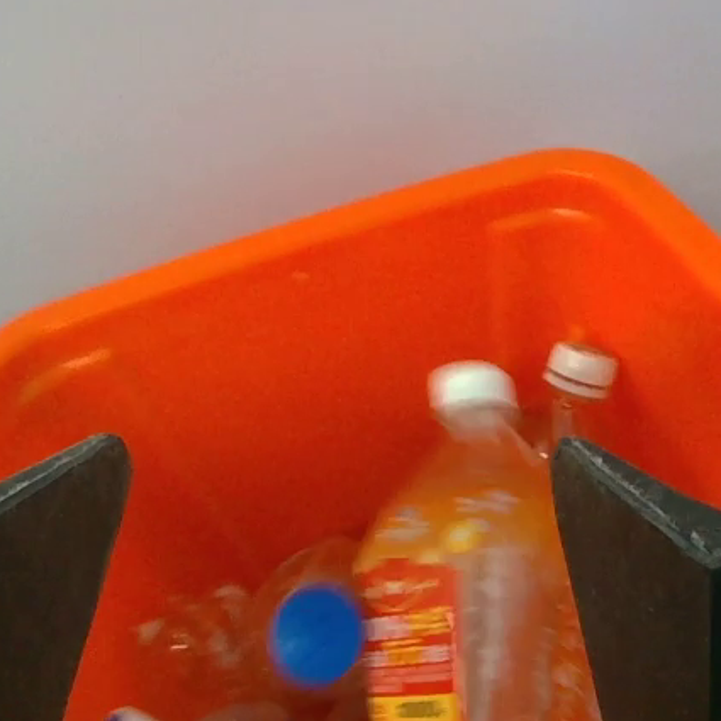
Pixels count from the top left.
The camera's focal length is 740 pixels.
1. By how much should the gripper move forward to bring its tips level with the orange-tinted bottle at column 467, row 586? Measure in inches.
Roughly 0.9 inches.
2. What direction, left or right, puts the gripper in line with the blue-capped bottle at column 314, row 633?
Left.
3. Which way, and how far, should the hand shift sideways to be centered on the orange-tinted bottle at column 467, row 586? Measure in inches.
Right by 1.6 inches.
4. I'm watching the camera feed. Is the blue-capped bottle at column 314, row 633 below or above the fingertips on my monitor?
Below.
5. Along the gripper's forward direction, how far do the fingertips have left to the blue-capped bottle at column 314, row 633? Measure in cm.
Roughly 0.7 centimetres.
